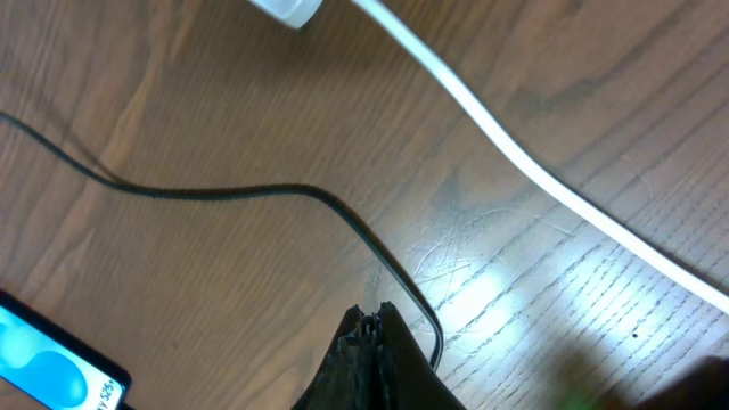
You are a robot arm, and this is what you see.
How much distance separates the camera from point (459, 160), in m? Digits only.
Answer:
0.216
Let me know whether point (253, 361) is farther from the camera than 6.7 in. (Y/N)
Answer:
Y.
